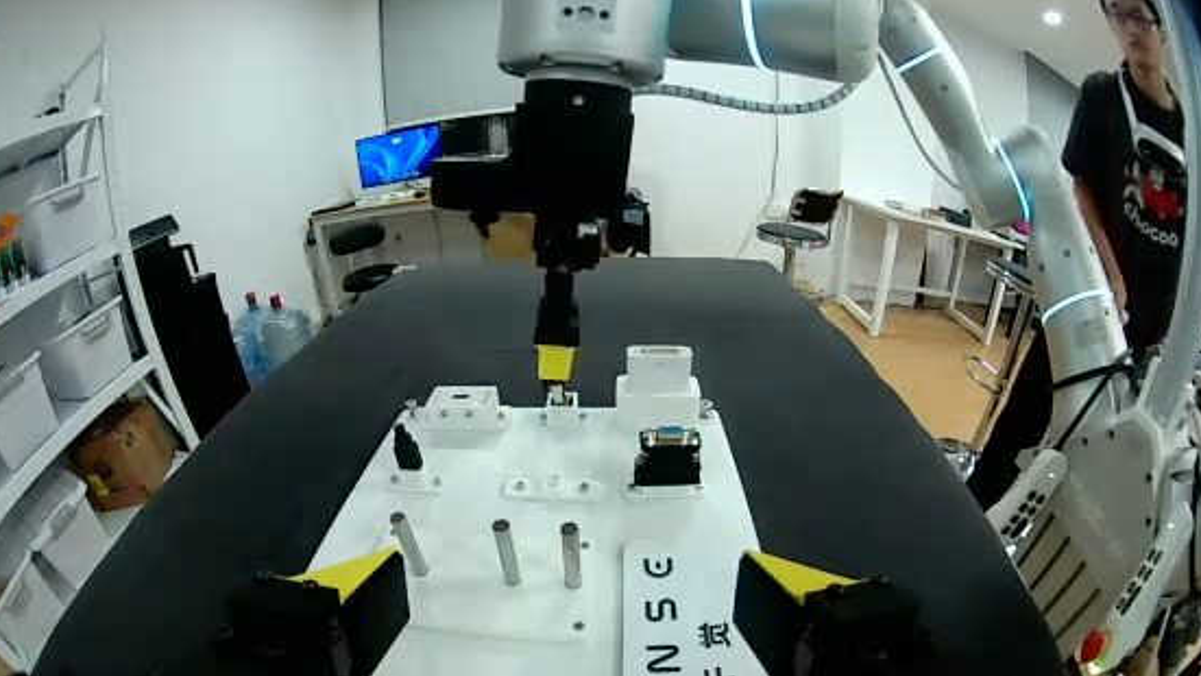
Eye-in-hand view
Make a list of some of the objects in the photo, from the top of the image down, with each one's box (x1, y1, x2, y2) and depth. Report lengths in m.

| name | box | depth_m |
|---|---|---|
| computer monitor | [355, 124, 442, 190] | 2.624 |
| black stool | [756, 190, 844, 283] | 2.059 |
| black stool | [327, 222, 397, 299] | 1.993 |
| plastic water bottle | [233, 292, 272, 386] | 1.631 |
| plastic water bottle | [262, 294, 314, 371] | 1.663 |
| silver metal peg | [493, 519, 521, 587] | 0.204 |
| silver metal peg | [560, 521, 582, 589] | 0.188 |

